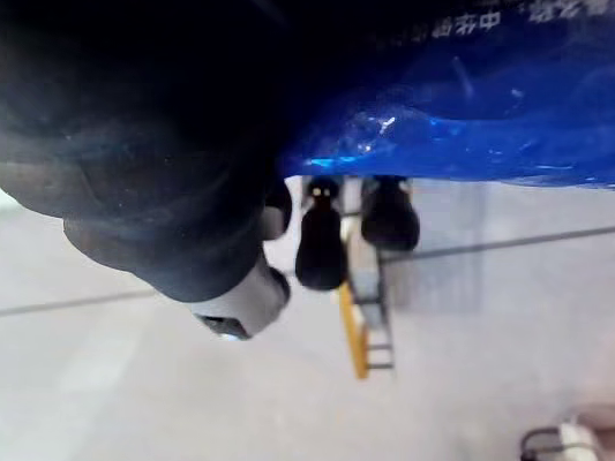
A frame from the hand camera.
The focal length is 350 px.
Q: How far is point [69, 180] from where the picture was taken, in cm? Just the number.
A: 6
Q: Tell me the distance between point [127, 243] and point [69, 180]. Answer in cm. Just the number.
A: 2
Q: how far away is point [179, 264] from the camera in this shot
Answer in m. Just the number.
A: 0.09
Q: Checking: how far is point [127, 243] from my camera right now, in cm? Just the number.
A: 8
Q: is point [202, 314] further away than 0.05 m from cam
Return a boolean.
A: True
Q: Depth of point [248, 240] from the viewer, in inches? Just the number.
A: 4
